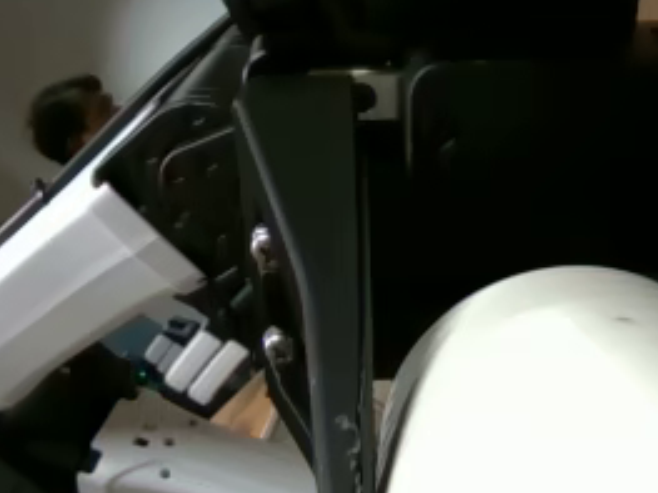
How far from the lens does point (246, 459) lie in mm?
414

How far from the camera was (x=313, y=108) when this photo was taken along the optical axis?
0.13 meters

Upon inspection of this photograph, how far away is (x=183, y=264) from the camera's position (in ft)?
0.96

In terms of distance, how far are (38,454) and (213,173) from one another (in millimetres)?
223

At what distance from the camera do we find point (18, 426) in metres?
0.41

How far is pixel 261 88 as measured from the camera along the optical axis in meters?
0.14

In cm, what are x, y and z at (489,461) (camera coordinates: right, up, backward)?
(1.6, -2.1, -7.8)

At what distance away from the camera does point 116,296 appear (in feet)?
1.05

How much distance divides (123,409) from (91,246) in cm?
14.8

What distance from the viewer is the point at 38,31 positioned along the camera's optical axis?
4602 mm

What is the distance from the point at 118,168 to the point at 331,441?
197 millimetres

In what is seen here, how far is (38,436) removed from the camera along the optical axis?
409 millimetres

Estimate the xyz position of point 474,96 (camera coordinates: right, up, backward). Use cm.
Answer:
(2.6, 2.6, -14.5)

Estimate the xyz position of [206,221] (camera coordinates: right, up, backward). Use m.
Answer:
(-0.040, 0.008, -0.274)

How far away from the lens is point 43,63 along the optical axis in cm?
463.9
